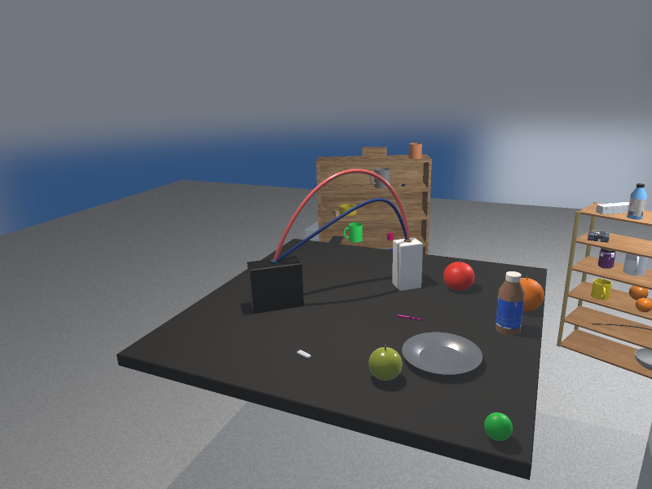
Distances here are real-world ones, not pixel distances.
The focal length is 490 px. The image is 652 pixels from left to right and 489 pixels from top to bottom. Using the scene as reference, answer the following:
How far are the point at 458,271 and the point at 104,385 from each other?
1867mm

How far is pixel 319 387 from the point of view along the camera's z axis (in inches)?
35.78

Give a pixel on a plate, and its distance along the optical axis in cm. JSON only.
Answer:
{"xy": [442, 353], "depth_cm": 99.7}

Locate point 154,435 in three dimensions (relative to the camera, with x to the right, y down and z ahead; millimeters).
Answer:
(-698, 778, 2010)

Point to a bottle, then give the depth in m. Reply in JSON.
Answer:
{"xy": [510, 305], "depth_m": 1.041}

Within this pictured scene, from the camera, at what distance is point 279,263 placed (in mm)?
1188

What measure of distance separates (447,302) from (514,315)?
19.8cm

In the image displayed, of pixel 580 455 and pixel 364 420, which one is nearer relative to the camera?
pixel 364 420

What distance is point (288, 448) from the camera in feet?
6.29

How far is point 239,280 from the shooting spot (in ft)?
4.55

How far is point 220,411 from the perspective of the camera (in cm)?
214.3

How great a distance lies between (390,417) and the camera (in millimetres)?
824

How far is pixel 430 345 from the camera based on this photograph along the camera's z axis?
1026 millimetres

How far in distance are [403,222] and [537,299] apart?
36.3 cm

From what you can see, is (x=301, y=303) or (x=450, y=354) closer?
(x=450, y=354)

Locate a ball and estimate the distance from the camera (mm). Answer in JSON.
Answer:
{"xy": [498, 426], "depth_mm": 748}

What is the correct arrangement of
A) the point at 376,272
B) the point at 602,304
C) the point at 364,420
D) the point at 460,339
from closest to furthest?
the point at 364,420 → the point at 460,339 → the point at 376,272 → the point at 602,304

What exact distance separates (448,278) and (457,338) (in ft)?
0.85

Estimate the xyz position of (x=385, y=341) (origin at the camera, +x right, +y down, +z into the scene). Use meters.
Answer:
(0.128, 0.208, 1.053)

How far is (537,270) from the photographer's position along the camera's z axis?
138.8cm
